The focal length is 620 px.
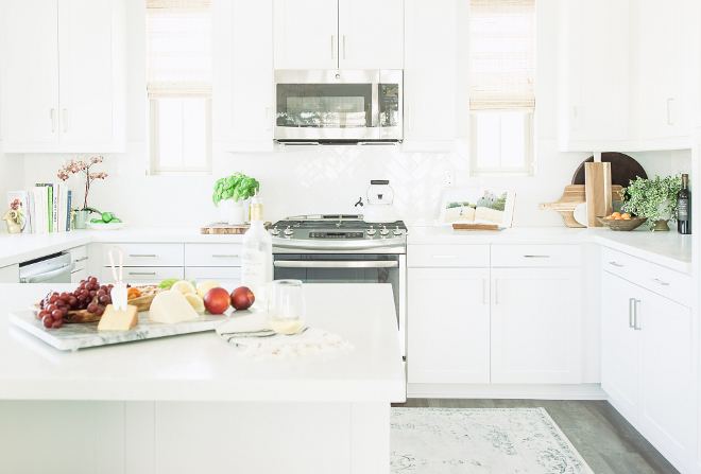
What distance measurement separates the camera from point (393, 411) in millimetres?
3348

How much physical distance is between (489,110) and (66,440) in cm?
345

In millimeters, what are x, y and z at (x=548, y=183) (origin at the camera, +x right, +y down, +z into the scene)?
(1308, -351, 4121)

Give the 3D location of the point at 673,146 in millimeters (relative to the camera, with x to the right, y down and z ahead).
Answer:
(1705, -476, 3291)

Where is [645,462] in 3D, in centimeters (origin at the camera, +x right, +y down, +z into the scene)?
(128, 98, 270)

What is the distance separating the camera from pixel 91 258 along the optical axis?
11.9ft

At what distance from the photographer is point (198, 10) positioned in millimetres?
4152

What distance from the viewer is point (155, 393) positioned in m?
1.07

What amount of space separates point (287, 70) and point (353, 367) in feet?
9.41

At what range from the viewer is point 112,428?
128cm

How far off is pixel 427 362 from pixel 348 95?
1.62m

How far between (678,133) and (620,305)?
0.94 metres

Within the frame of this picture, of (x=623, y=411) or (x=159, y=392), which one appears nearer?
(x=159, y=392)

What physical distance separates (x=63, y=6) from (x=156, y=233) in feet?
4.89

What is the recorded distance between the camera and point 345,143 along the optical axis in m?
3.94

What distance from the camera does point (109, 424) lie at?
1281mm

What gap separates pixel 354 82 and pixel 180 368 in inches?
112

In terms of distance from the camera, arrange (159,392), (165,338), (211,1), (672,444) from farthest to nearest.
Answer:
(211,1) → (672,444) → (165,338) → (159,392)

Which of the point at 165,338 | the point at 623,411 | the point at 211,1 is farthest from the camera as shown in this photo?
the point at 211,1

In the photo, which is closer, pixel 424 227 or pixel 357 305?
pixel 357 305

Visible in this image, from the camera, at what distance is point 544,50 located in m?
4.05

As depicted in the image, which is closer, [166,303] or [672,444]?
[166,303]

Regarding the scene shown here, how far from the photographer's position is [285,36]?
12.2ft
